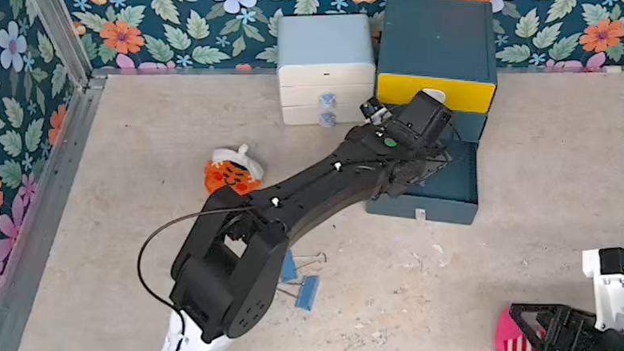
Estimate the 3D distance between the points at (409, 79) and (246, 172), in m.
0.32
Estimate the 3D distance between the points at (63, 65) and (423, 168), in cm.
79.9
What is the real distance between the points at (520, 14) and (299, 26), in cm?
44.7
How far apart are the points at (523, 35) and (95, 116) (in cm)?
88.0
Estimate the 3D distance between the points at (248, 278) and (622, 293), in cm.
41.6
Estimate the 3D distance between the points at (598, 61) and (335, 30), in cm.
59.4
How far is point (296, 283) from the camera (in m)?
0.94
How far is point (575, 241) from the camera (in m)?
0.99
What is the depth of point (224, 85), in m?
1.22
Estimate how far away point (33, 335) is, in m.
0.89
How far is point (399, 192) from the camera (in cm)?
88.0
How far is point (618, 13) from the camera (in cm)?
116.1
